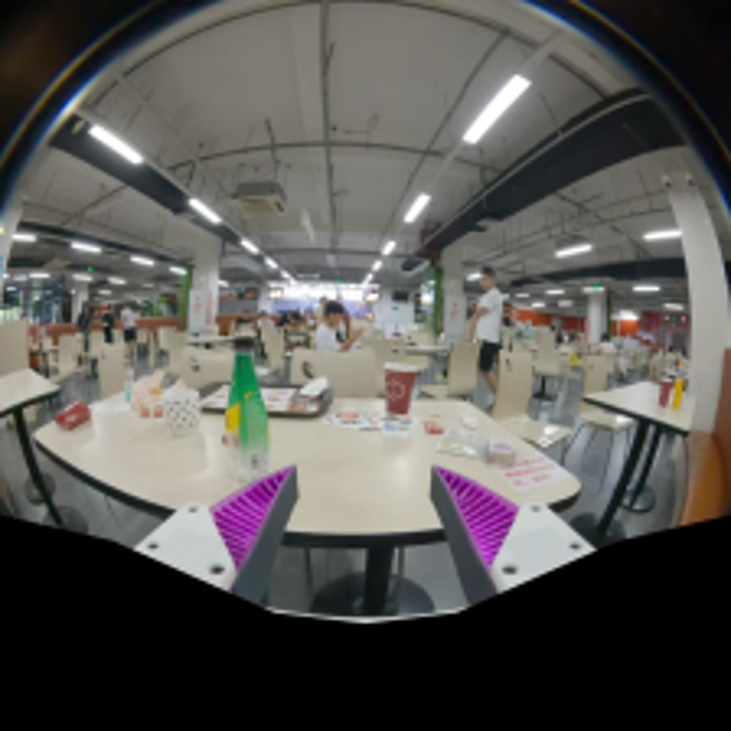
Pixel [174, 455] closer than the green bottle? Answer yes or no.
no
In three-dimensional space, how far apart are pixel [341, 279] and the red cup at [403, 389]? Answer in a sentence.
The distance from pixel [341, 279] to the red cup at [403, 389] is 7.53 m.
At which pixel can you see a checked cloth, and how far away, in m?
The camera can't see the checked cloth from here.
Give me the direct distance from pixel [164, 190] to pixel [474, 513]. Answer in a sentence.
Between pixel [164, 190] and pixel [474, 513], the distance is 4.89 m.
